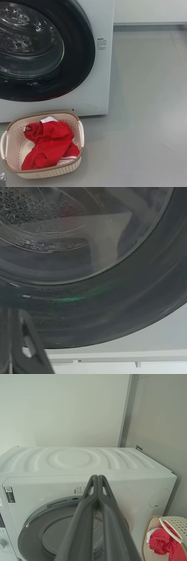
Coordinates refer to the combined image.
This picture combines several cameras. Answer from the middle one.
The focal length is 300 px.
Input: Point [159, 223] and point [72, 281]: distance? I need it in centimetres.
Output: Approximately 12.8 centimeters.
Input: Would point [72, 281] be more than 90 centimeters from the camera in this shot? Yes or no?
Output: No.
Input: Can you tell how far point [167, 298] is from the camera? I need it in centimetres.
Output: Approximately 39.9 centimeters.
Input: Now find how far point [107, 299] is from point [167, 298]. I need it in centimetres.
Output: Approximately 7.0 centimeters.
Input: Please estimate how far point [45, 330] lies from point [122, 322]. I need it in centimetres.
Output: Approximately 10.3 centimeters.
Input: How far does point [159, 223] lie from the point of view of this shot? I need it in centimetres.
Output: Approximately 38.6 centimeters.
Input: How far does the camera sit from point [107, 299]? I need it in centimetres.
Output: Approximately 41.3 centimeters.
